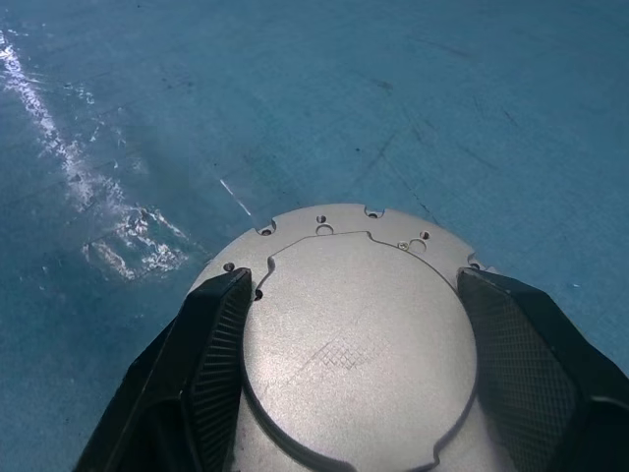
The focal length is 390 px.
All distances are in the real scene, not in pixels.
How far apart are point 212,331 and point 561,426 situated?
0.201ft

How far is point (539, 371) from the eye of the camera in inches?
2.66

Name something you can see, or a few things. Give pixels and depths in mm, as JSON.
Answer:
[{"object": "lid", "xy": [359, 338], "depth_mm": 90}]

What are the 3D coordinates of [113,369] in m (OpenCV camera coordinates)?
(-0.063, 0.043, 0.124)

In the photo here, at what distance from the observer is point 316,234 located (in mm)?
113

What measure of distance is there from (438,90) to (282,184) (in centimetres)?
10.9

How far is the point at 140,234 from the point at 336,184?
8.5 centimetres

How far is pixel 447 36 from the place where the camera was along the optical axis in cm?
24.6

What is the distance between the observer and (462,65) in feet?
0.75

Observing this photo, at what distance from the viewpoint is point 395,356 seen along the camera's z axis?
8.8 centimetres

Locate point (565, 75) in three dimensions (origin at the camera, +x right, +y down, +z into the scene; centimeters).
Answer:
(15.4, -9.6, 23.0)

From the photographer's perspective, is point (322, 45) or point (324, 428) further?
point (322, 45)

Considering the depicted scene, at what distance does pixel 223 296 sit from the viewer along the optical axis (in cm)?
8.3

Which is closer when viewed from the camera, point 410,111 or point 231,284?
point 231,284

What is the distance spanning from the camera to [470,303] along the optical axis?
97 millimetres

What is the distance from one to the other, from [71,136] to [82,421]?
133mm

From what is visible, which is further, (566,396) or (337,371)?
(337,371)

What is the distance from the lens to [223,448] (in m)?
0.08
